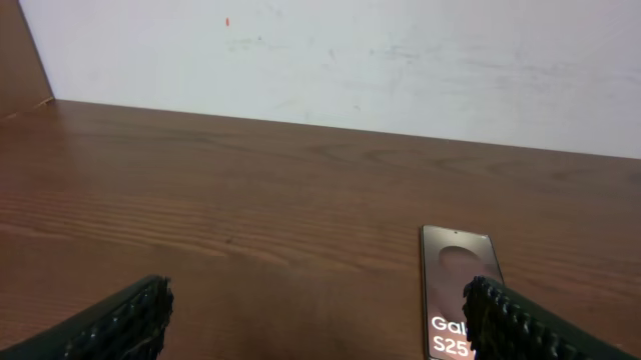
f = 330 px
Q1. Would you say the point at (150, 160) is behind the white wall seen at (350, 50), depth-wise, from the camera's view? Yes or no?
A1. No.

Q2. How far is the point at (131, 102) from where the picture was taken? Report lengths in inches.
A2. About 24.7 inches.

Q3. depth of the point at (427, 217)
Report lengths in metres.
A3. About 0.403 metres.

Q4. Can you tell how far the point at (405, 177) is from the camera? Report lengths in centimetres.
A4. About 48.3 centimetres.

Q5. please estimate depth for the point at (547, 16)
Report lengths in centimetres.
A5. About 50.7 centimetres.

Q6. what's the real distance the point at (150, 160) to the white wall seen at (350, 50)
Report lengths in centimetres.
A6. About 36.1 centimetres.

